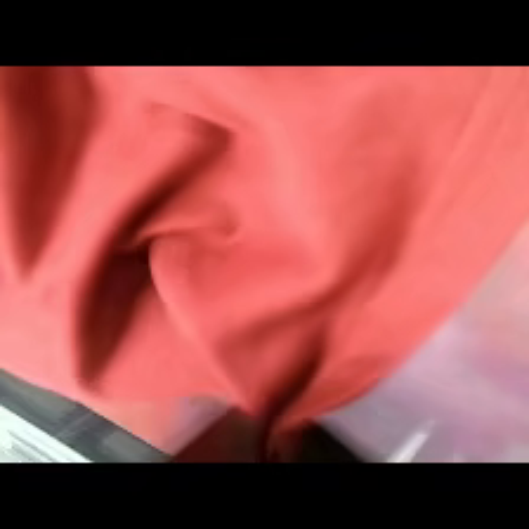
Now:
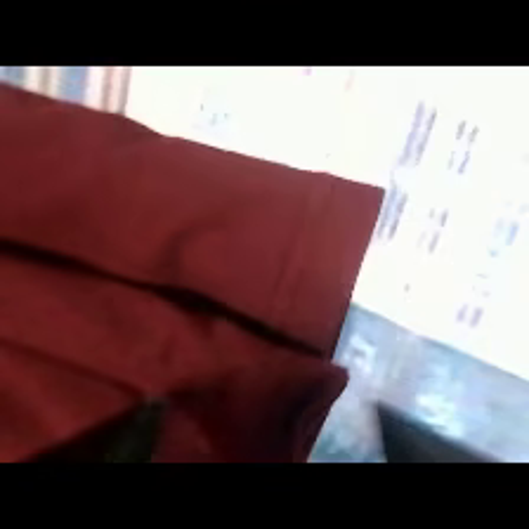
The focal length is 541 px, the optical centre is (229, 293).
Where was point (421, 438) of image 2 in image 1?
on the gripper
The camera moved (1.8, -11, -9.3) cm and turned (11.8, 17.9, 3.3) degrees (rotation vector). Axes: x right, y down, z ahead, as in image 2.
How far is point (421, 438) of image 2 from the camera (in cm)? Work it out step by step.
Same point in image 1: it moves with the camera, so can't triangulate
Estimated depth ≈ 15.5 cm
